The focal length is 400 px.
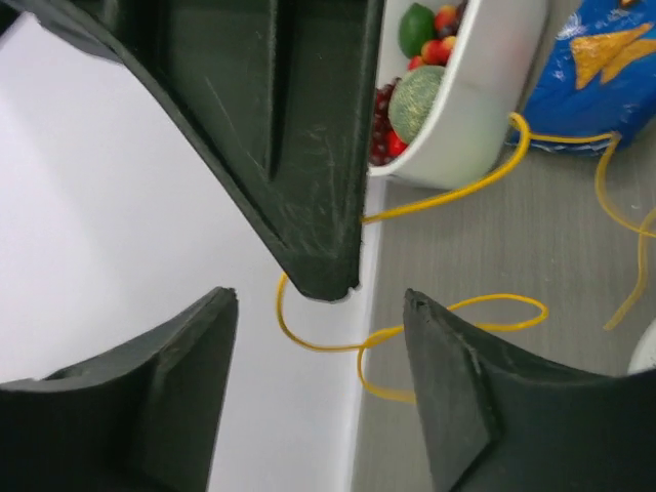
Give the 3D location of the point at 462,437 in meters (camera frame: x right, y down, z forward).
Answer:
(0.029, 0.041, 0.087)

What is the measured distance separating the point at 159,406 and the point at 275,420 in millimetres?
601

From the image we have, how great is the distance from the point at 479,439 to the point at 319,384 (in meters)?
0.630

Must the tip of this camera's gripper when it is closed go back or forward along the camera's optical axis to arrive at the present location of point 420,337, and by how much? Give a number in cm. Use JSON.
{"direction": "back", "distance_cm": 2.6}

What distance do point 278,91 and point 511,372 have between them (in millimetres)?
78

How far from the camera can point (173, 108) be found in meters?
0.095

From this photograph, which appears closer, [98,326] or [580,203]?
[580,203]

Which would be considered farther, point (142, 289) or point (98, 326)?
point (142, 289)

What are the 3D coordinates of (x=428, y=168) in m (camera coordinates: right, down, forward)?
(0.128, -0.102, 0.516)

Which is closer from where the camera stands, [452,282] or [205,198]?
[452,282]

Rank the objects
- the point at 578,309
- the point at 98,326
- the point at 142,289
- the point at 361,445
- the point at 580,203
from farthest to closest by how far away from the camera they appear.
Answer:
the point at 361,445, the point at 142,289, the point at 98,326, the point at 580,203, the point at 578,309

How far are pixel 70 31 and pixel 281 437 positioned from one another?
62.9cm

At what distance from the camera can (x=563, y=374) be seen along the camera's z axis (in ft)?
0.236

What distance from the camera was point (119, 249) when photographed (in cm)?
56.2

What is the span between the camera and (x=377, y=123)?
649mm

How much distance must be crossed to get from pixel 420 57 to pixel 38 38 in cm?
56.2

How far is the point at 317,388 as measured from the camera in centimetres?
67.3

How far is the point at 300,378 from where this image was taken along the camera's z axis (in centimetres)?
66.2

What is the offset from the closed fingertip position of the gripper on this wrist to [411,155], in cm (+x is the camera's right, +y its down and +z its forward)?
(10.1, -12.8, 32.7)

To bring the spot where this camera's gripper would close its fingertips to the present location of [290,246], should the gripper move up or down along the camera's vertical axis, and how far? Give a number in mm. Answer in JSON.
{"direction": "up", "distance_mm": 19}

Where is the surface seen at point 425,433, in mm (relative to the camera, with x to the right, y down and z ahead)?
(28, 54, 117)

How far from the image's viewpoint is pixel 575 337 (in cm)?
39.8

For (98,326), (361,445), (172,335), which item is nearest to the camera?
(172,335)

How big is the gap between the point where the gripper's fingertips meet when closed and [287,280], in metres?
0.530

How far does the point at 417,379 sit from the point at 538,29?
1.864ft

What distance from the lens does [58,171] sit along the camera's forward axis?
21.28 inches

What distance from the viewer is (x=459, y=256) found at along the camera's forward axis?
22.08 inches
